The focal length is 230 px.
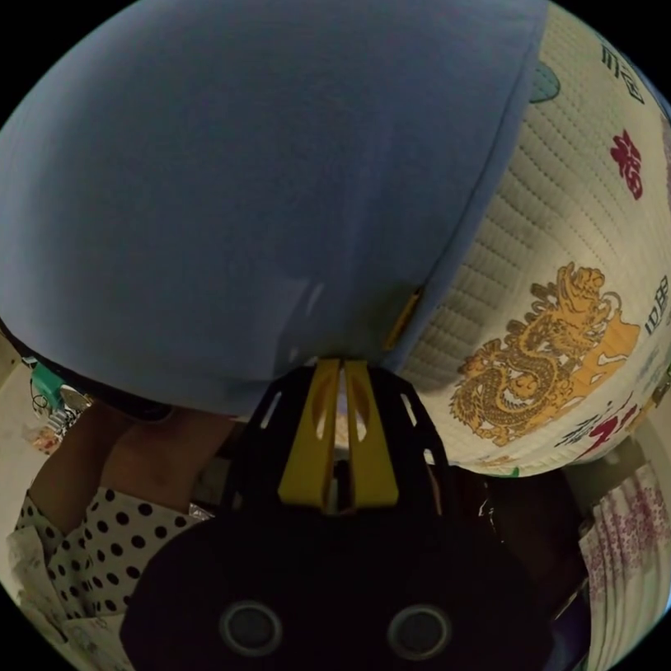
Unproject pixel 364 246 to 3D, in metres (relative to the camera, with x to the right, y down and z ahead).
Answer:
(0.012, -0.038, 0.094)

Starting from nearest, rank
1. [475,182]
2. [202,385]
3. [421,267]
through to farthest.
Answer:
[475,182] < [421,267] < [202,385]

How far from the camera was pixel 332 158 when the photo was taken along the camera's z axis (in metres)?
0.071

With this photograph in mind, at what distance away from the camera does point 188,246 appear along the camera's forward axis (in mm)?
90

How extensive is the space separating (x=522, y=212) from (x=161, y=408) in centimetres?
28.3

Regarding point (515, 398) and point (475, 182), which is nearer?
point (475, 182)

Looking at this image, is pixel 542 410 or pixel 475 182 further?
pixel 542 410

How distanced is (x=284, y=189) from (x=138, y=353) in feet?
0.444

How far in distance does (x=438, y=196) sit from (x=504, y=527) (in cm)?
57.3

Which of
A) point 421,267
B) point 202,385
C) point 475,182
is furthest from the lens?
point 202,385

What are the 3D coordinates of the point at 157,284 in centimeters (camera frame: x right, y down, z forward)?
(-9.2, -2.8, 9.9)

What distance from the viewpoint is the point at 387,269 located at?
0.330 ft

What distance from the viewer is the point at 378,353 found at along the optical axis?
130mm

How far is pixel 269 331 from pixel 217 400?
2.95 inches

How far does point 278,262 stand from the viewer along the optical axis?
0.097 metres

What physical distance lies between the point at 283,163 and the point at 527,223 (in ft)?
0.389

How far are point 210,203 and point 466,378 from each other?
18.4 cm

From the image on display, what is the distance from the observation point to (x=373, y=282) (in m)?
0.105

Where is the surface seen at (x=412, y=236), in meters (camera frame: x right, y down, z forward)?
(0.032, -0.042, 0.090)

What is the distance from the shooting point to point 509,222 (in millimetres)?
90

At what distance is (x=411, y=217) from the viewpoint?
8.4 centimetres

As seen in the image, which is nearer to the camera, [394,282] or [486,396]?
[394,282]

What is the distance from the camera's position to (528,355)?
12.6cm
